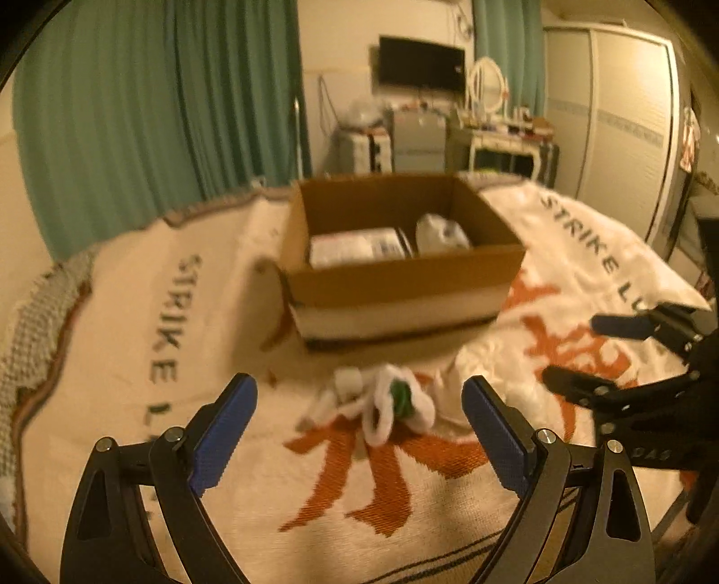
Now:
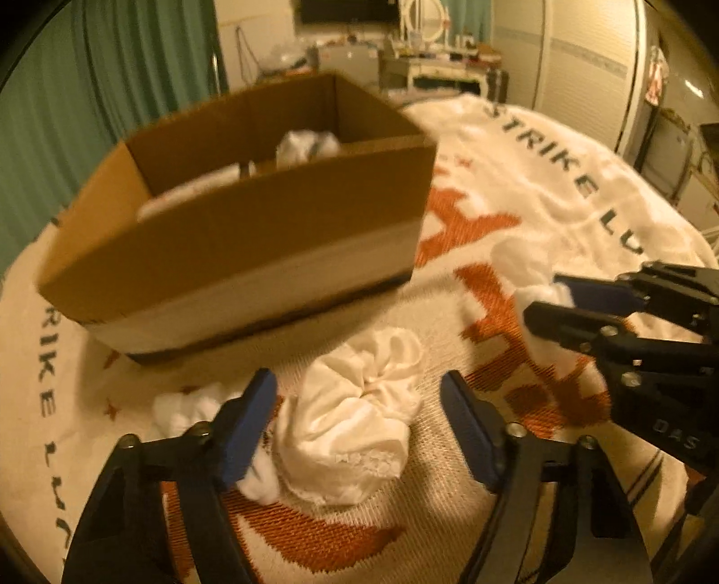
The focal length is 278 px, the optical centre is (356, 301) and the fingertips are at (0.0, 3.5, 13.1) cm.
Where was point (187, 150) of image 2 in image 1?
[347, 207]
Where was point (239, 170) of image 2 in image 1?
[397, 235]
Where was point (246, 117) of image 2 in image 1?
[391, 194]
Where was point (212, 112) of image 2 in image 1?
[370, 184]
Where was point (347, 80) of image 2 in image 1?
[465, 184]
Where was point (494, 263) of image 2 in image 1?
[543, 316]
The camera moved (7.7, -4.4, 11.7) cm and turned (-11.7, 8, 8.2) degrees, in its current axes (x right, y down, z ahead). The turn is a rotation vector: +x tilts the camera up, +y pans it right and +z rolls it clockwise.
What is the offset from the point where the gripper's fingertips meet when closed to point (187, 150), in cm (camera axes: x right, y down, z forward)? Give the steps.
Match in image 1: (347, 207)
Lens distortion: too large to triangulate
Estimated depth: about 19.8 cm
Right of the camera: about -16.1 cm
Down from the camera: about -14.3 cm
Offset = (right, down, depth) - fingertips = (-16.1, -14.3, 19.8) - (0.0, 3.5, 13.1) = (-16.1, -17.8, 6.7) cm
Between the fingers? no
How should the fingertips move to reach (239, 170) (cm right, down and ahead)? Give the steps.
Match in image 1: (397, 235)
Lens distortion: too large to triangulate
Estimated depth: about 18.4 cm
Right of the camera: about -9.1 cm
Down from the camera: about -10.2 cm
Offset = (right, down, depth) - fingertips = (-9.1, -10.2, 18.4) - (0.0, 3.5, 13.1) = (-9.1, -13.7, 5.3) cm
Between the fingers? no
